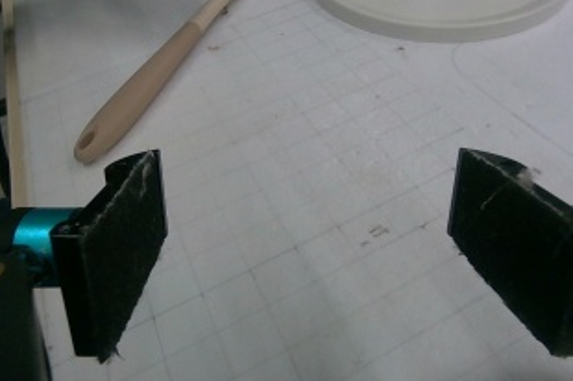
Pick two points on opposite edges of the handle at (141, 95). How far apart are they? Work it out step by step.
Actual span ≈ 2.1 cm
Edges: (126, 82), (150, 103)
Span in the image = √((150 - 126)² + (103 - 82)²) = 32 px
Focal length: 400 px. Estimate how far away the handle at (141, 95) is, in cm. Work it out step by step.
Depth = focal length · actual span / span in the image = 400 · 2.1 / 32 = 26.2 cm
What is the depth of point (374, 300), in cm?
17.4
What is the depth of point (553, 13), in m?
0.28
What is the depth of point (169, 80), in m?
0.29
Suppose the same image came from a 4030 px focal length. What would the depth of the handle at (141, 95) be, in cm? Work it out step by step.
Depth = focal length · actual span / span in the image = 4030 · 2.1 / 32 = 264.5 cm
